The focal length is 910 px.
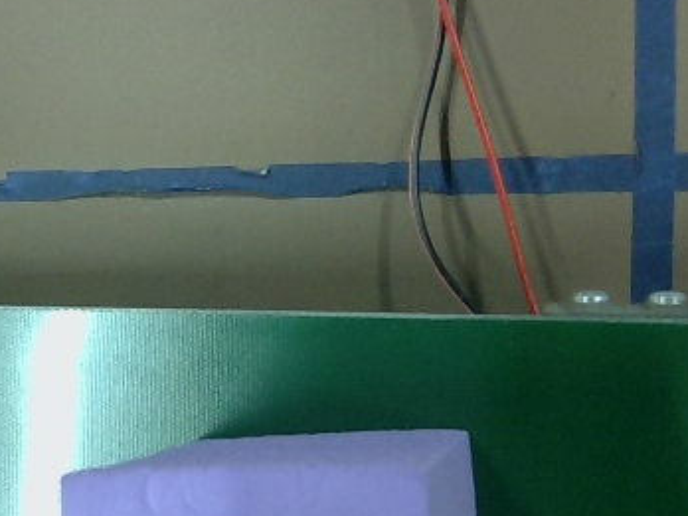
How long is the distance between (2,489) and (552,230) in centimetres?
15.8

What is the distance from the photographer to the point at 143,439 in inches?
7.90

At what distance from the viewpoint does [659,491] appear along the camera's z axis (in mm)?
178

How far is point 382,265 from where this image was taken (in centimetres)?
26.6

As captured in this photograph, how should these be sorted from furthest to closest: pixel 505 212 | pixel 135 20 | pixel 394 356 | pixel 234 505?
pixel 135 20
pixel 505 212
pixel 394 356
pixel 234 505

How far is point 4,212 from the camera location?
0.29 m

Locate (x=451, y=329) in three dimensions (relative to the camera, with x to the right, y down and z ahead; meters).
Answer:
(0.022, 0.014, 0.188)

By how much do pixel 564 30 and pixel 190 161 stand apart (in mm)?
113

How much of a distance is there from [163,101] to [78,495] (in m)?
0.17

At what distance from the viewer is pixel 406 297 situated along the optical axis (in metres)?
0.26

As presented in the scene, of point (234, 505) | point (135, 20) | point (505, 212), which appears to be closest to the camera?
point (234, 505)

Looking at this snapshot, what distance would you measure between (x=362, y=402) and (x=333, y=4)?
0.442 feet

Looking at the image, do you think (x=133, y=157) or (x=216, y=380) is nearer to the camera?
(x=216, y=380)

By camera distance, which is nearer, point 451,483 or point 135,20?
point 451,483

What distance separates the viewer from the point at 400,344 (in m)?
0.19

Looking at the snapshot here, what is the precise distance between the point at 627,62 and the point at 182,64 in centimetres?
12.8

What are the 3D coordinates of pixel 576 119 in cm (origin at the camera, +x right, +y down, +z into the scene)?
(6.2, -3.7, 25.8)

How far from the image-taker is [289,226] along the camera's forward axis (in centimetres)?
27.2

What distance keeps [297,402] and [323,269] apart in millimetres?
80

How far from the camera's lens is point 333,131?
272 millimetres

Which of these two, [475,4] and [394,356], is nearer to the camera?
[394,356]

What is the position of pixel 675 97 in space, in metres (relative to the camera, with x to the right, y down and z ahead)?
(0.086, -0.042, 0.254)

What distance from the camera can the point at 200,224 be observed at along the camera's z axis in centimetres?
27.8
